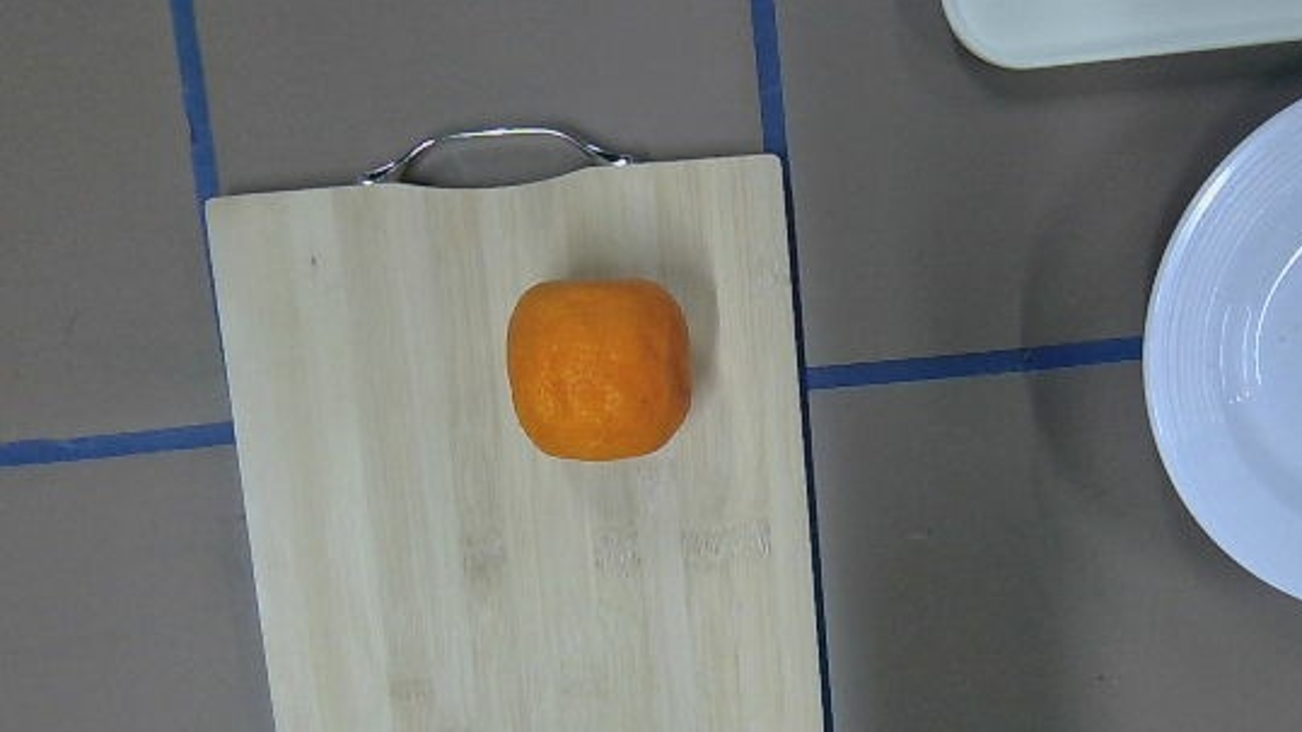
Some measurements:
Tell me the distance from the viewpoint to the orange. (in m) Roughly is fine. -> 0.40 m
The orange less wide than 0.034 m? Yes or no? -> no
